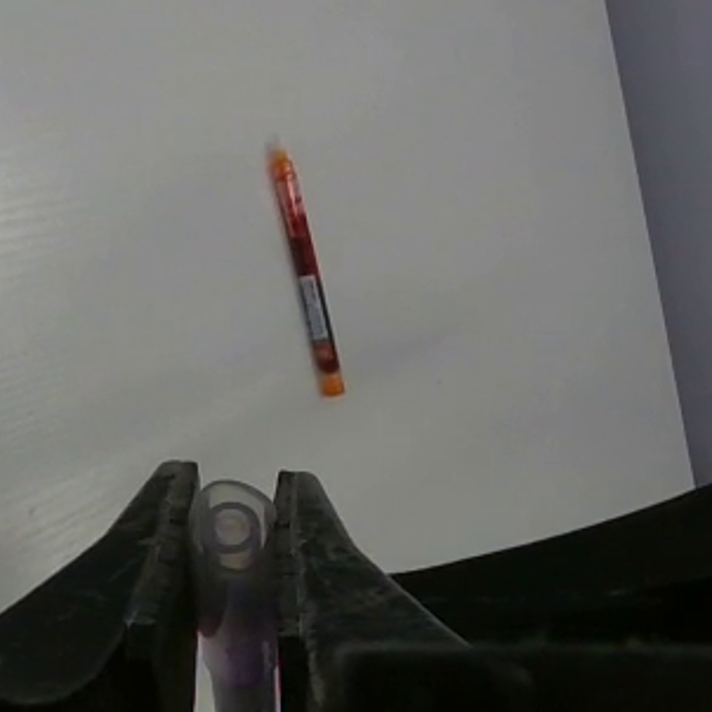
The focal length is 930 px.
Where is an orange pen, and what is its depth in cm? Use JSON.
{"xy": [281, 168], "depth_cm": 41.7}
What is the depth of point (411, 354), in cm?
47.9
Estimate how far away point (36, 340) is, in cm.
33.1
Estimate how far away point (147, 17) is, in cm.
37.1
